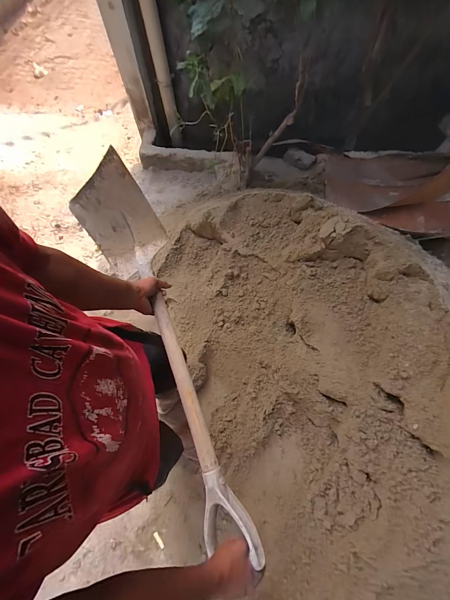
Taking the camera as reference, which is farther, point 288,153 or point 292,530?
point 288,153

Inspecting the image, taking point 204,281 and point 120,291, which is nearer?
point 120,291

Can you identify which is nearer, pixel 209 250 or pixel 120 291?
pixel 120 291

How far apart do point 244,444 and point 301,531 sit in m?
0.35

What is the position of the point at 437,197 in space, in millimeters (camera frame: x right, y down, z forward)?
(1077, -519, 1469)

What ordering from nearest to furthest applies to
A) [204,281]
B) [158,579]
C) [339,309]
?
[158,579], [339,309], [204,281]

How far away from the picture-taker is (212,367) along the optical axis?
1.39m

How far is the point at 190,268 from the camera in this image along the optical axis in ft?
5.34

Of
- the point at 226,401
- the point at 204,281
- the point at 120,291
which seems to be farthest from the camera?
the point at 204,281

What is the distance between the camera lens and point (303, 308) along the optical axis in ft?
4.03

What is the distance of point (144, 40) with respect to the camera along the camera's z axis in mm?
1563

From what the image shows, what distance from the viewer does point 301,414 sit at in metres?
1.21

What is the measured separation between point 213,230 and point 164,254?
0.995 feet

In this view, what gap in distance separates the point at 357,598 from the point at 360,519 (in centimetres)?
22.3

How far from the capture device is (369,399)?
104.6 cm

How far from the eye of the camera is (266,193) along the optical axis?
4.912 feet

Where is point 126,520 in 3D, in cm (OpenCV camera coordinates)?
(-40.7, 90.9, 119.1)

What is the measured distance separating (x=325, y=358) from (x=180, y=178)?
5.086ft

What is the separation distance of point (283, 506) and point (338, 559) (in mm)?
228

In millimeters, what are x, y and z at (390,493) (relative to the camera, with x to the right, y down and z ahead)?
(574, 673, 1006)

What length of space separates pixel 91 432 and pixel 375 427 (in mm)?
1036

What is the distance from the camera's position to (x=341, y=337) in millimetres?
1147

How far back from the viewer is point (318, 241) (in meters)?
1.18
